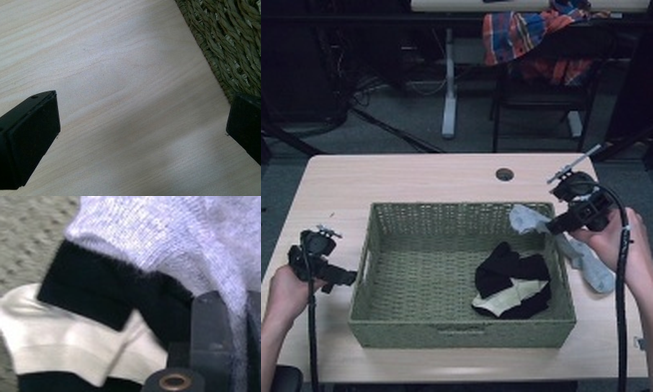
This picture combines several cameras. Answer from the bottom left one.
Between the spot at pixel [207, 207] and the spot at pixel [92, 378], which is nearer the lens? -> the spot at pixel [207, 207]
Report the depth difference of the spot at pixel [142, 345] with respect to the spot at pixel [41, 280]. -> -49 mm
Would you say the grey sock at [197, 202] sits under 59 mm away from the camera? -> no
